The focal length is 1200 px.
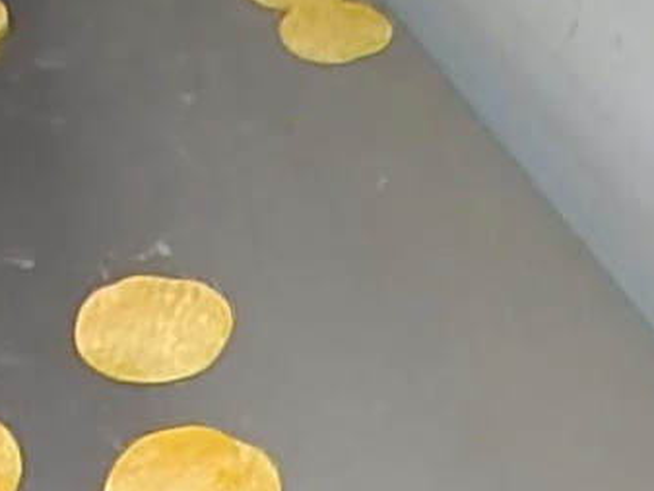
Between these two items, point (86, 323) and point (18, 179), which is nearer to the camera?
point (86, 323)

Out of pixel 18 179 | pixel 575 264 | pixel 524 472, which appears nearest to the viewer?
pixel 524 472

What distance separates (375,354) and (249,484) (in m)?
0.110

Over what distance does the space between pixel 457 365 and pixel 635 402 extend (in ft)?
0.339

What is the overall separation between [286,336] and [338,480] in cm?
10.1

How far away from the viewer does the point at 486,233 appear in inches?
29.96

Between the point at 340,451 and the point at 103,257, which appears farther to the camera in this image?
the point at 103,257

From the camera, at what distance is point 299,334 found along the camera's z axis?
704 millimetres

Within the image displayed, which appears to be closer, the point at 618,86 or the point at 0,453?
the point at 0,453

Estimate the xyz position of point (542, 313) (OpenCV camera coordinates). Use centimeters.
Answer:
(13.0, 4.1, 71.8)

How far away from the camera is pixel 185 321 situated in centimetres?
70.1

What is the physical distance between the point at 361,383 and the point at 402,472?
64 mm

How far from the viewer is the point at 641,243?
0.756m

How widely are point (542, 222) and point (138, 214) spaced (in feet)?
0.840

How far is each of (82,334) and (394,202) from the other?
214 mm

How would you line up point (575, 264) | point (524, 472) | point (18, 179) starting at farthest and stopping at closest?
point (18, 179), point (575, 264), point (524, 472)

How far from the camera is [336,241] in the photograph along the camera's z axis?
2.471 ft

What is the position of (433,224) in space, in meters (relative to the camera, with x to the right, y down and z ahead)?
(0.068, -0.014, 0.766)

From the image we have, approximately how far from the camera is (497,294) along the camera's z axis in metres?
0.728

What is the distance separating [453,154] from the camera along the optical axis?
80.6 centimetres

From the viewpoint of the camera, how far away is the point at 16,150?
83.6 cm

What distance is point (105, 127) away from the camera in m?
0.824

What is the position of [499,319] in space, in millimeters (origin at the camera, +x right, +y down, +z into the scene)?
(103, 44, 715)
